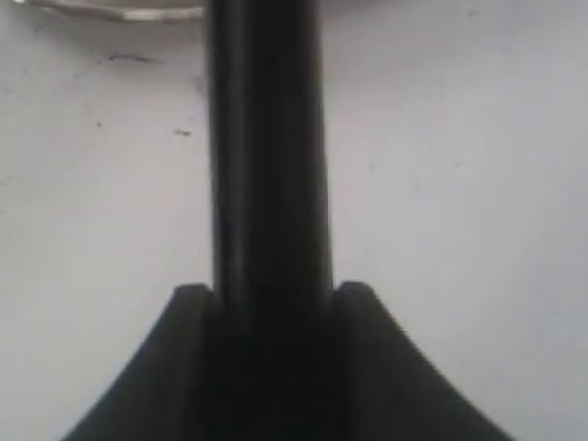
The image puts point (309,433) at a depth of 8.1 centimetres.
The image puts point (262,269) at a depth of 10.6 centimetres.
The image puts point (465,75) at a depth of 20.5 centimetres.
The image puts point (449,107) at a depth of 20.6 centimetres.
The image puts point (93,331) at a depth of 22.5 centimetres.
